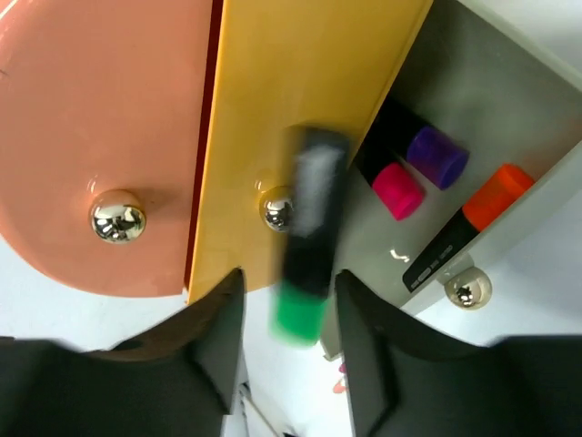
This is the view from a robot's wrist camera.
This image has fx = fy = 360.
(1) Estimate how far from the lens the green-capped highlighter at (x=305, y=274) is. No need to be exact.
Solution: 16 centimeters
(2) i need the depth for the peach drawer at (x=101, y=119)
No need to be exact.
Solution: 12 centimeters
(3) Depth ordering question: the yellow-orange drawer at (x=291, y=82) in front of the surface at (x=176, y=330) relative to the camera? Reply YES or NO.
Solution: NO
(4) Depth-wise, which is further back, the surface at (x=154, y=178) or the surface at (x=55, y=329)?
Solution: the surface at (x=55, y=329)
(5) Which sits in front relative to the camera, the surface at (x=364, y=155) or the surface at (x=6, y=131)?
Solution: the surface at (x=6, y=131)
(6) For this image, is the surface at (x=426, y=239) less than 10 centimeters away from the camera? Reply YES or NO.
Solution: NO
